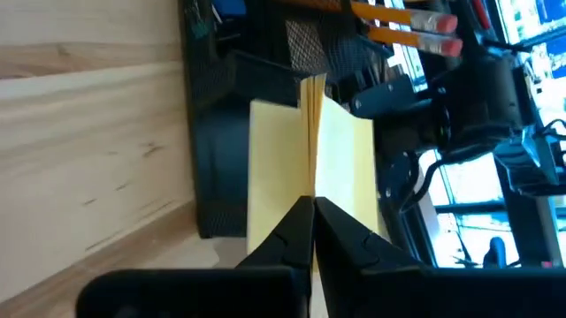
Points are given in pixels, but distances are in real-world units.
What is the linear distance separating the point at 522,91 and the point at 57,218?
1.140 ft

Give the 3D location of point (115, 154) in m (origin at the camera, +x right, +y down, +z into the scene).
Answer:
(-0.093, -0.003, 0.152)

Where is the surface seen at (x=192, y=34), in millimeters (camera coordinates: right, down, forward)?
(-64, -83, 189)

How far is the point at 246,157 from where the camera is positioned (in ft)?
0.70

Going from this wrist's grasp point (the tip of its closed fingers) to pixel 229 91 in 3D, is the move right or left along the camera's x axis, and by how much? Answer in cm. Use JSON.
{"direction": "left", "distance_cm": 4.5}

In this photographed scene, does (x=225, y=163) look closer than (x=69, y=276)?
No

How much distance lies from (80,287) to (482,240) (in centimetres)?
333.7

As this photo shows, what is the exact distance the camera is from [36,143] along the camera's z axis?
13.0cm

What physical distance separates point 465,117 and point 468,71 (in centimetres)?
4.3

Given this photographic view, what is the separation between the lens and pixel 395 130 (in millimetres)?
319

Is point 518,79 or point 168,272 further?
point 518,79

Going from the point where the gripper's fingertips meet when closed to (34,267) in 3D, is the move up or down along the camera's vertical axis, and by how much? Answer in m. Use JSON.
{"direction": "down", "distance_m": 0.028}

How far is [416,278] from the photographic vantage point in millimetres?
36

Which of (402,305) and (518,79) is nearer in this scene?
(402,305)

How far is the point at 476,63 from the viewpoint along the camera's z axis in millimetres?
264

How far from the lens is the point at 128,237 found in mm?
150

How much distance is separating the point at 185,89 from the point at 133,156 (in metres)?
0.06

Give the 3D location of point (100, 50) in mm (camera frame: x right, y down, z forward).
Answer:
(-103, -60, 156)

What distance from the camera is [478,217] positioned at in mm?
2661

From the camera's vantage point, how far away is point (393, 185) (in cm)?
33.5

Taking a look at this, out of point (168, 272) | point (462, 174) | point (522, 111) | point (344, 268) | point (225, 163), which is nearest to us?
point (168, 272)

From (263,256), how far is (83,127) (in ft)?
0.44

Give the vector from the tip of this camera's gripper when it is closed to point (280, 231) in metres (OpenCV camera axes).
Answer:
(-0.013, 0.000, -0.034)

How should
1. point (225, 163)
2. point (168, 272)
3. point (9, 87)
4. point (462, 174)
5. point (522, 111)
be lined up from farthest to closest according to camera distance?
point (462, 174) > point (522, 111) > point (225, 163) > point (9, 87) > point (168, 272)

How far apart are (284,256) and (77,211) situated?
0.409 ft

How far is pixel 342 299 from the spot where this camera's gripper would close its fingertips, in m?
0.04

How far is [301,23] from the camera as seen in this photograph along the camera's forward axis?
0.20 m
